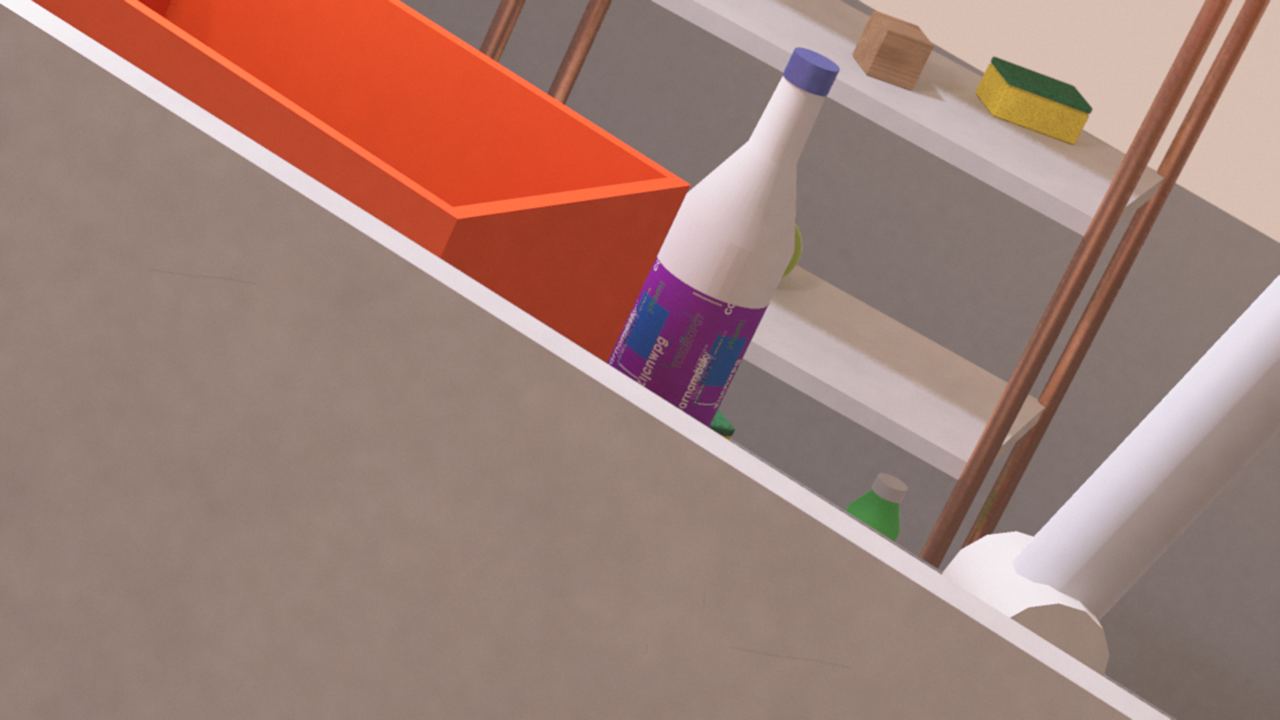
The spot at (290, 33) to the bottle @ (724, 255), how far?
0.30m.

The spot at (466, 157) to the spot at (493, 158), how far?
0.02m.

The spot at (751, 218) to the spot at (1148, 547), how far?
0.34m.

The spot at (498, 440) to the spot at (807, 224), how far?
3.98m.

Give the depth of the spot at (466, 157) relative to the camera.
2.22m.

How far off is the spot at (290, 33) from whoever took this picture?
2.27m.

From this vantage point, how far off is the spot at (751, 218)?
2.21m.

